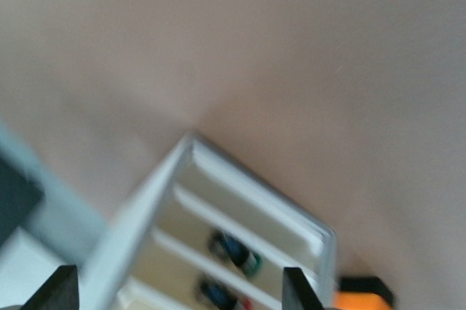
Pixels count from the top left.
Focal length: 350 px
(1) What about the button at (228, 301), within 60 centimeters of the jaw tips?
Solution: Yep.
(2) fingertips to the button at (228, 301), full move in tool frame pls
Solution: 4.5 centimeters right; 15.7 centimeters down; 28.0 centimeters forward.
